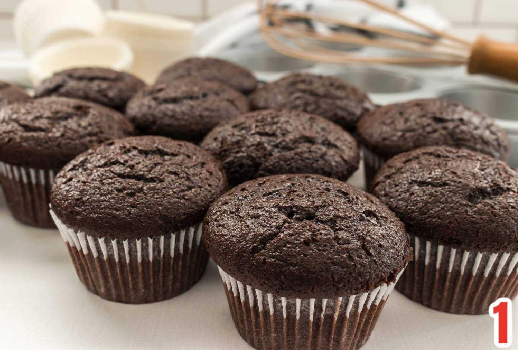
1. how far away is the chocolate cupcake at column 137, row 215 from the camera in this shot
Approx. 0.289 m
2. how far away is pixel column 220, row 51 from the camera in this shot
Approx. 0.533 m
3. how far away is pixel column 173, row 55 from the camera in this shot
Approx. 0.533 m
4. how far away is the empty paper baking cup at column 80, row 57 from the camera in this shot
Approx. 0.504 m
5. how far away is the pleated paper liner at column 137, row 263 from the camera in this shot
Approx. 0.301 m
6. how far away is pixel column 293, row 143 from the camera in this shot
Approx. 0.335 m
7. Determine whether pixel column 130, row 20 is positioned at a distance of less than 1 m from the camera. (yes/no)
Yes
